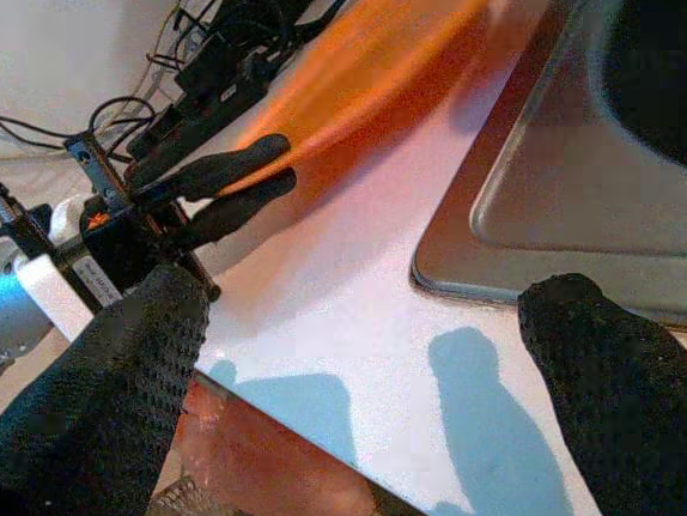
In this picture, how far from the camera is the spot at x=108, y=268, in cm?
around 22.7 cm
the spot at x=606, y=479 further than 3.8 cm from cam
yes
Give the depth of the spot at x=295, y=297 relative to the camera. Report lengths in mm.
around 244 mm
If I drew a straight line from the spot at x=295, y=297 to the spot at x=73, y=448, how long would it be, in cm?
around 18.8 cm
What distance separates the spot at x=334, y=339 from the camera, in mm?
around 206 mm
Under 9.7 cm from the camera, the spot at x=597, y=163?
no
